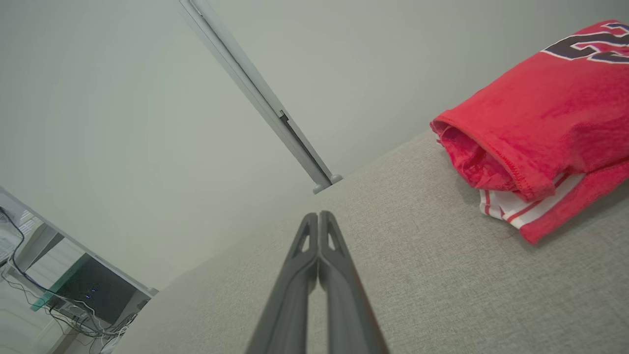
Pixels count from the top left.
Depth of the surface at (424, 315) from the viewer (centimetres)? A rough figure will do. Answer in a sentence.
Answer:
The camera is separated from the surface at (424, 315) by 19 cm.
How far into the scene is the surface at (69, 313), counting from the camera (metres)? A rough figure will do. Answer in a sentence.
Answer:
Relative to the camera, the surface at (69, 313) sits at a depth of 1.65 m.
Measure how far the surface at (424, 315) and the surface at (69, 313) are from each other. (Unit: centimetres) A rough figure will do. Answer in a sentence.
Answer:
The distance separating the surface at (424, 315) and the surface at (69, 313) is roughly 244 cm.
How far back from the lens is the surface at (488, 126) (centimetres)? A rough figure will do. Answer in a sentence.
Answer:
Looking through the camera, the surface at (488, 126) is about 21 cm away.
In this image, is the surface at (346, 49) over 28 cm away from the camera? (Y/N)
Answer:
Y.
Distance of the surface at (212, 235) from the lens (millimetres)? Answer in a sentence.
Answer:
Measured from the camera, the surface at (212, 235) is 978 mm away.
